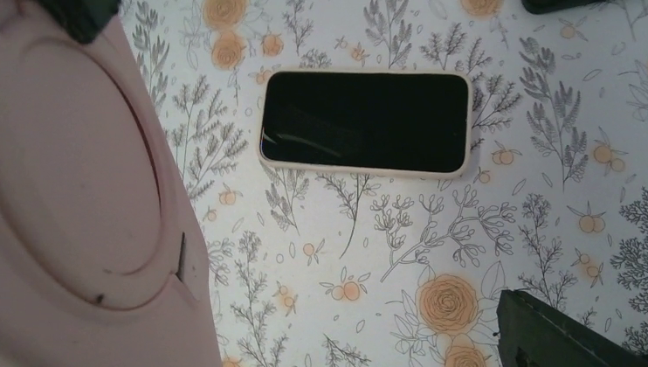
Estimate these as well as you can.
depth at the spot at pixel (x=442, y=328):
9.7in.
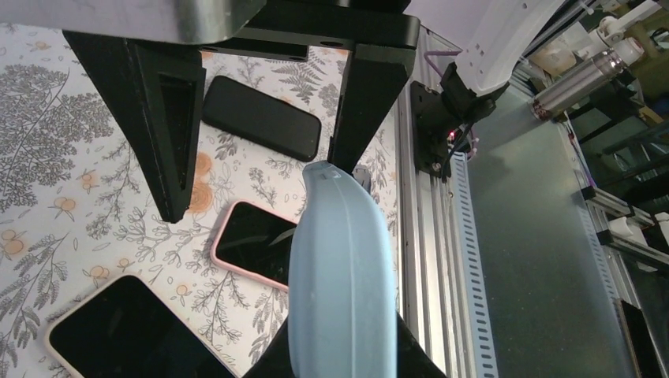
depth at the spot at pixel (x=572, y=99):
32.1in.
